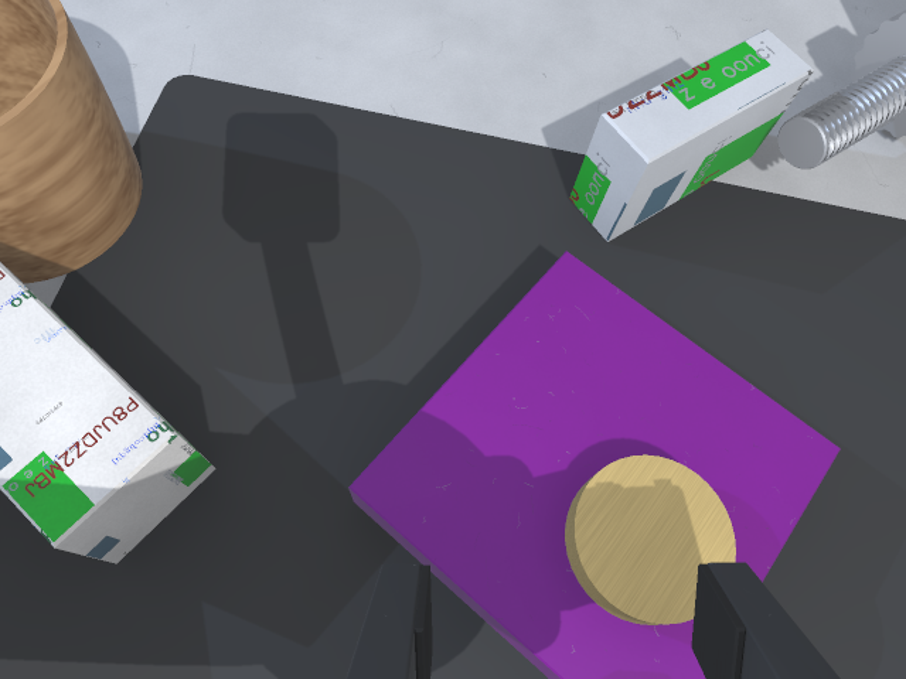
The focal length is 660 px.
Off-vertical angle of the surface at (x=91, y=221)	4 degrees
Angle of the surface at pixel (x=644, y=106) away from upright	90 degrees
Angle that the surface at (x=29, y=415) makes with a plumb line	90 degrees
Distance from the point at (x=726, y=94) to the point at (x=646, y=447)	11.7 cm
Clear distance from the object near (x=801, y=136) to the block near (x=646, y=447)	8.8 cm
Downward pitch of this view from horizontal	65 degrees
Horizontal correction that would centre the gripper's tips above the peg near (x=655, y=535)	3.4 cm
